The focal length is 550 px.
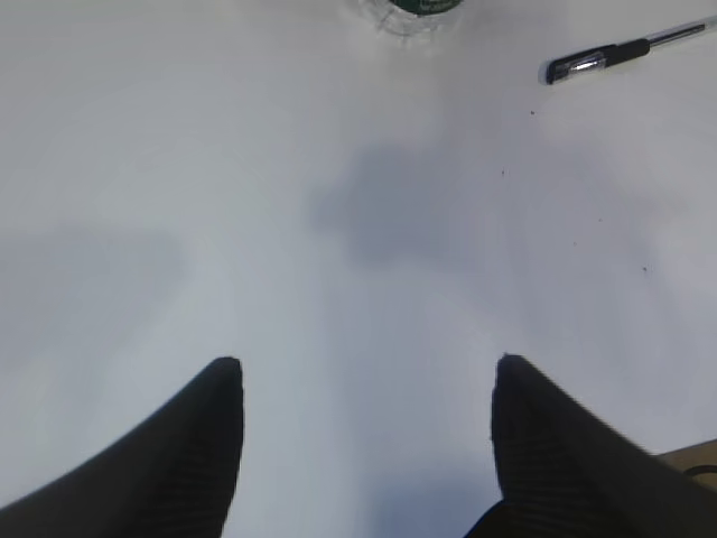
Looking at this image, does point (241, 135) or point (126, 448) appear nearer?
point (126, 448)

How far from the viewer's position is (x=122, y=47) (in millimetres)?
291

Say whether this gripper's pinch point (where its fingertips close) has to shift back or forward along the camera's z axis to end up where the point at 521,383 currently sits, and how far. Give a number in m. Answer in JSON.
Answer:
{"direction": "back", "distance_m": 0.018}

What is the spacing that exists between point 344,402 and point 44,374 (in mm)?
147

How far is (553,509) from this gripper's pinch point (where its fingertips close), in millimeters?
44

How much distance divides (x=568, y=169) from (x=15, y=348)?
0.31 m

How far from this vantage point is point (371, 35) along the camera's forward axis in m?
0.31

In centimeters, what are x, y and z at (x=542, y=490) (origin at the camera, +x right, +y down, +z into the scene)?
(3.1, 4.0, 9.3)

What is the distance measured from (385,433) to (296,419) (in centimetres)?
4.8

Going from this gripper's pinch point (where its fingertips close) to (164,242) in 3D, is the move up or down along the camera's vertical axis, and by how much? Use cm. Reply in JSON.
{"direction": "up", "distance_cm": 3.6}

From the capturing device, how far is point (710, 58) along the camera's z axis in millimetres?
346

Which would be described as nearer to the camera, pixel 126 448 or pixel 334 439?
pixel 126 448

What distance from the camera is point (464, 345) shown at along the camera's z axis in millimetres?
301

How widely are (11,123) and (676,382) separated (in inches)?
15.11

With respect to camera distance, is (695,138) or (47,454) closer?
(47,454)

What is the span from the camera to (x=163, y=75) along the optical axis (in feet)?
0.96

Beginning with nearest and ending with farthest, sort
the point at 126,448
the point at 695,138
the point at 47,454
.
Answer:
the point at 126,448
the point at 47,454
the point at 695,138

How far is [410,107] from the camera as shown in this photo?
0.31 meters

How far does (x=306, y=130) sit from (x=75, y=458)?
20.0cm

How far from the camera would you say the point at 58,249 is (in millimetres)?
275

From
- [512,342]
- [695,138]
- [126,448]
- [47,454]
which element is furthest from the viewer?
[695,138]

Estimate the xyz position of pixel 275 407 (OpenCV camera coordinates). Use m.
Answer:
(-0.043, 0.080, 0.283)

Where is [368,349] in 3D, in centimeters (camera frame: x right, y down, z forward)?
(0.5, 5.3, 29.3)

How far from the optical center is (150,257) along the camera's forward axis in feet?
0.92

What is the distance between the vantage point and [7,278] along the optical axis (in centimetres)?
27.0

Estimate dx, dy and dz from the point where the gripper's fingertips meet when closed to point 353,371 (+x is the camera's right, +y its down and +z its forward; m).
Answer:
(-0.005, 0.032, 0.170)

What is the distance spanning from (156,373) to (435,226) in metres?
0.16
